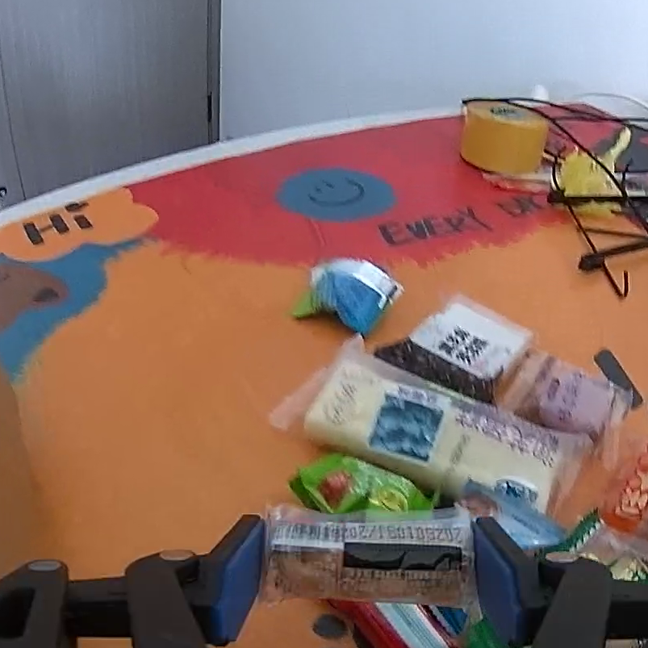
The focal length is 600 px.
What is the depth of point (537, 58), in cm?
88.0
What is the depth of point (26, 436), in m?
0.274
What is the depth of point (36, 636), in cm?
6.9
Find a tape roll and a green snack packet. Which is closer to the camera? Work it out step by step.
Tape roll: pixel (501, 137), depth ≈ 51.3 cm
Green snack packet: pixel (340, 483), depth ≈ 24.3 cm
Compare the depths: 24.3 < 51.3
Closer: green snack packet
